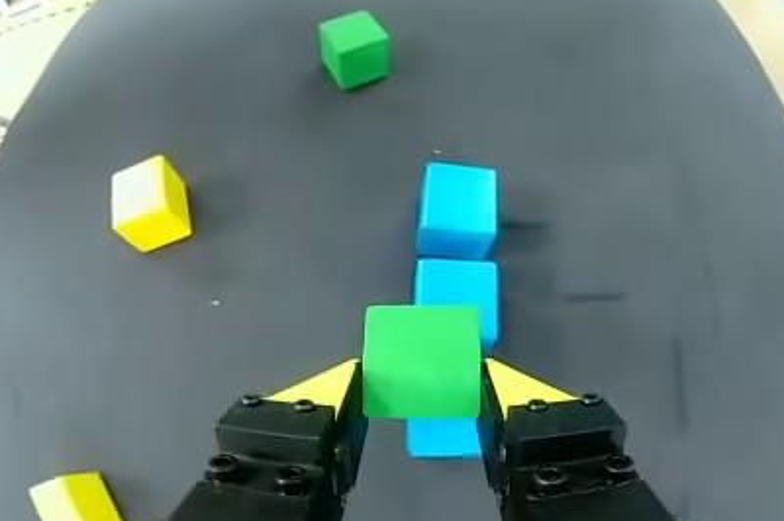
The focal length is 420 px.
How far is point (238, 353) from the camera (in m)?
0.155
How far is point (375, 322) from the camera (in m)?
0.100
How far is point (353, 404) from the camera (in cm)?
9.0
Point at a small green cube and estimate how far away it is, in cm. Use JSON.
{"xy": [420, 359], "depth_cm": 9.7}
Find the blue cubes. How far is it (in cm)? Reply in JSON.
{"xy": [455, 208], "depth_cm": 16.3}
